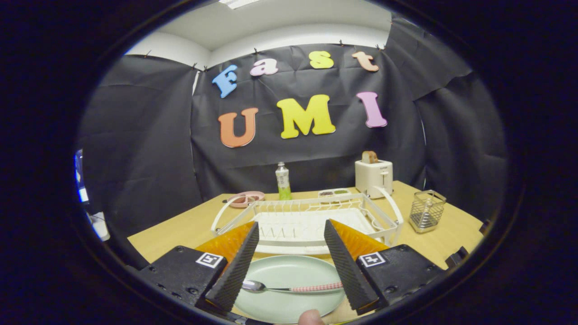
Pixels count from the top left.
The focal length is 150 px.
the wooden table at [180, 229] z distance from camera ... 35 cm
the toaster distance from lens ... 52 cm
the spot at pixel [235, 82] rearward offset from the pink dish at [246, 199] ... 14 cm
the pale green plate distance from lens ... 19 cm
